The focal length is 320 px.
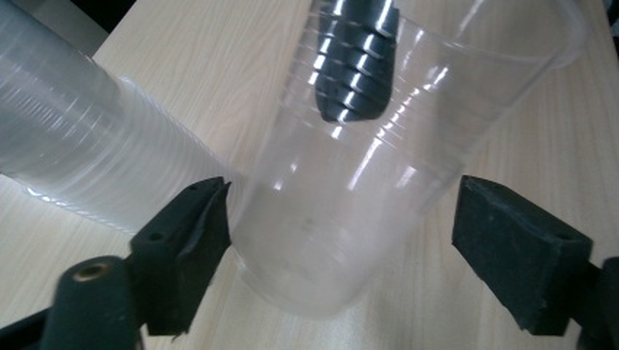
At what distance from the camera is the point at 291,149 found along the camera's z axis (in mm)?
214

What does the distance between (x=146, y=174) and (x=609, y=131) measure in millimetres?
221

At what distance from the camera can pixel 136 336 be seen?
4.8 cm

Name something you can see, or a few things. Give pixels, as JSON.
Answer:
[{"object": "cup", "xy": [365, 166]}]

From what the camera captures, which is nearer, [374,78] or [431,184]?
[374,78]

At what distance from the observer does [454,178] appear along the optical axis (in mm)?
166

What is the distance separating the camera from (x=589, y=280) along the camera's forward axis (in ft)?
0.206

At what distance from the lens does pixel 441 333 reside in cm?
13.3

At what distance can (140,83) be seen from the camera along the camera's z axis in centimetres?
36.9

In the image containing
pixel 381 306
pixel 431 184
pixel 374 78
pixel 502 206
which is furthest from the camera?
pixel 431 184

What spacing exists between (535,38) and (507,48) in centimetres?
1.6

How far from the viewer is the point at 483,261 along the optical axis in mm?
85

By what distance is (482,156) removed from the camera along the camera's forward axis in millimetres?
166

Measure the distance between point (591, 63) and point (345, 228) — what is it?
6.28 inches

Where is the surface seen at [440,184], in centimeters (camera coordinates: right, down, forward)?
(7.0, 0.5, 16.7)

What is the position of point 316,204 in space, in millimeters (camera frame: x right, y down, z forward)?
(5, 18, 184)

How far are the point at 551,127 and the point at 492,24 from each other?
91 millimetres

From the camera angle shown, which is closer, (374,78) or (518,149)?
(374,78)
